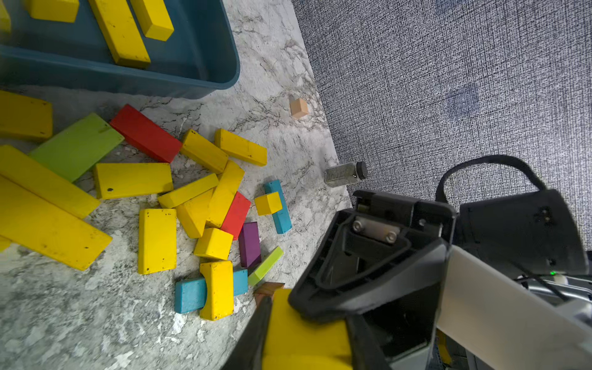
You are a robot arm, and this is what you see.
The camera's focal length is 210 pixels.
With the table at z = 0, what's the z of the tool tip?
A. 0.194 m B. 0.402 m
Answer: A.
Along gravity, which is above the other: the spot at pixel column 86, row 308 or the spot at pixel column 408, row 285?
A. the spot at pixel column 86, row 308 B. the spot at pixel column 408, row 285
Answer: B.
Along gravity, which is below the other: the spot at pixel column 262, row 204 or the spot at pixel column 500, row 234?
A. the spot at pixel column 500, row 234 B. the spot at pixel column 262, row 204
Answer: B.
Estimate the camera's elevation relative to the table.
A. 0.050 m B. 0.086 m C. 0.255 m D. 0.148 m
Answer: C.
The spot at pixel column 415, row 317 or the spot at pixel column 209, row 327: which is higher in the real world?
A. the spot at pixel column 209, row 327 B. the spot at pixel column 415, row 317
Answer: B.
